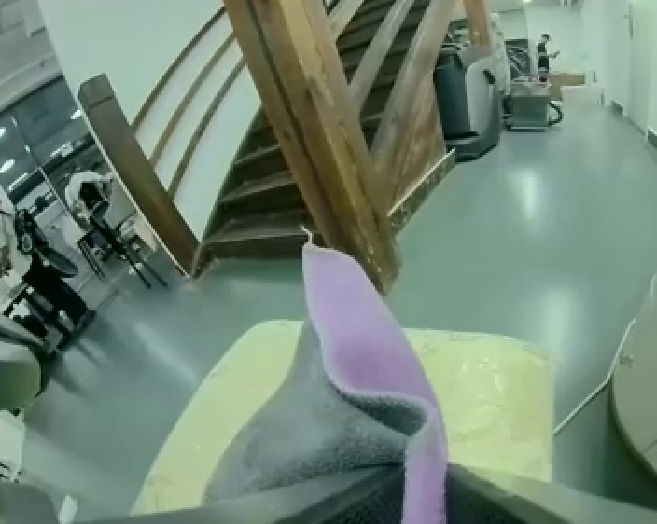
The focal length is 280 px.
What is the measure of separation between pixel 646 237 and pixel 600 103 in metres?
3.63

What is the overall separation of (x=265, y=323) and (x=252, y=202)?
1.56 m

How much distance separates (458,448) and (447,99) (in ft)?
6.21

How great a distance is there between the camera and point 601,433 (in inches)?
11.01

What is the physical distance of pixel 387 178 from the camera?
3.785 feet

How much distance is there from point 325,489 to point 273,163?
1829 millimetres

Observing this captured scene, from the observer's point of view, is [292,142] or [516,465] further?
[292,142]

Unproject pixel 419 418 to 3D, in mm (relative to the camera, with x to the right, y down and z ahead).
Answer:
(31, 58, 91)

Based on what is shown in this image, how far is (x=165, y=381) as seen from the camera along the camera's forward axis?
3.701 feet

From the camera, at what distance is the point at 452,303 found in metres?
0.74

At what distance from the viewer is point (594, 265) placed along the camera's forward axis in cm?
60.3

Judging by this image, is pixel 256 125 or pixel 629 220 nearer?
pixel 629 220

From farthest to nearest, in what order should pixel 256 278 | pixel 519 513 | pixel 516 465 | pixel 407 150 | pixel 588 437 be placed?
pixel 256 278 > pixel 407 150 > pixel 588 437 > pixel 516 465 > pixel 519 513

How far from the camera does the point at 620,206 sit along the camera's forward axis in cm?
76.9

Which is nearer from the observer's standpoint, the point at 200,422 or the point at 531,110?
the point at 200,422

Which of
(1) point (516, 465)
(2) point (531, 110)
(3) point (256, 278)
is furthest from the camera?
(2) point (531, 110)

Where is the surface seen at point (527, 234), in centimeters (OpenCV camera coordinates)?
(69.0, -13.4, 85.4)

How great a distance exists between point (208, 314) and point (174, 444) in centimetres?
130.3

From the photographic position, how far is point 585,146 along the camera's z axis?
1377 mm

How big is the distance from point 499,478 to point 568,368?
1.920ft

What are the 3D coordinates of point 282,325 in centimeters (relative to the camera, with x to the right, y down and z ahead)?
(-3.8, 5.0, 23.3)

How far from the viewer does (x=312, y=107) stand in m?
0.65

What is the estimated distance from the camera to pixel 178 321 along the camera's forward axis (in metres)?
1.51
